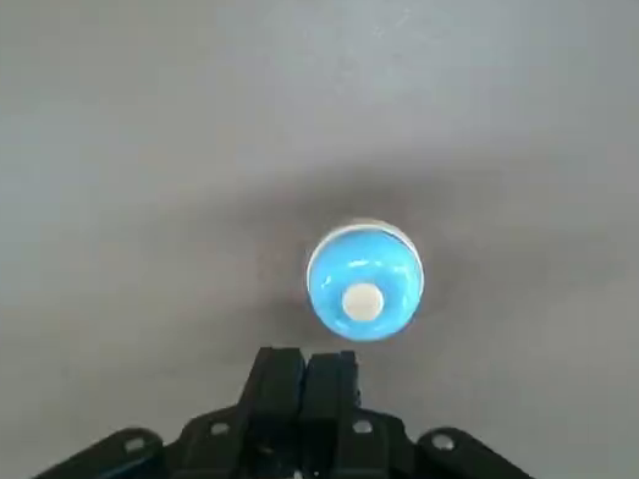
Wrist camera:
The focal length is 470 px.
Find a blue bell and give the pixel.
(x=363, y=282)
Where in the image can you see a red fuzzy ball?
No red fuzzy ball visible
